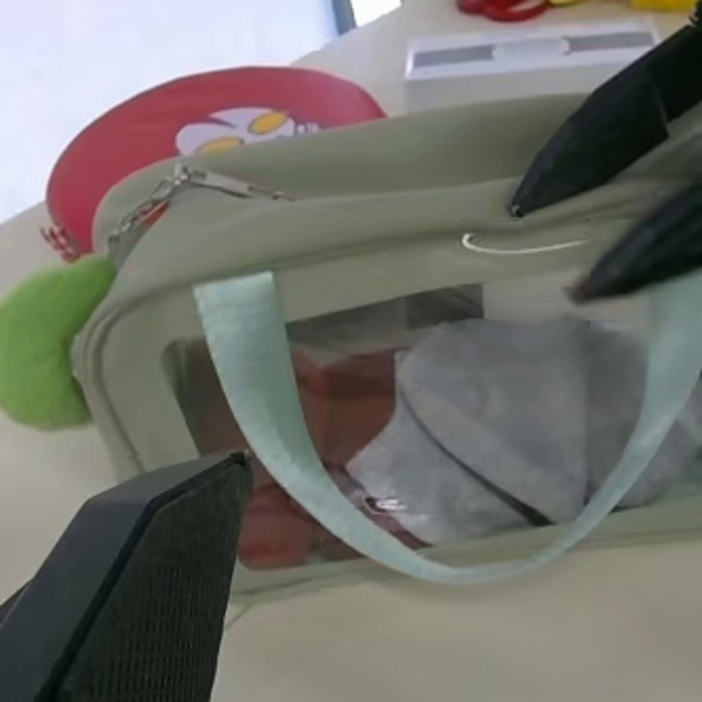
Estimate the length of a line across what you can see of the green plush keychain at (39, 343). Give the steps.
Physical size ≈ 4.8 cm
Edges: (27, 423), (52, 267)
Apparent size = √((52 - 27)² + (423 - 267)²) = 158 px
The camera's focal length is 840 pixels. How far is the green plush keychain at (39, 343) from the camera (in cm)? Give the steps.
Depth = focal length × physical size / apparent size = 840 × 4.8 / 158 = 25.5 cm
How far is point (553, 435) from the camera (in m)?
0.310
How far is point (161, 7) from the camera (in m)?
0.828
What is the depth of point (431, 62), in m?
0.602
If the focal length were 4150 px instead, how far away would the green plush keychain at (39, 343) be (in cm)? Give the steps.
Depth = focal length × physical size / apparent size = 4150 × 4.8 / 158 = 126.1 cm
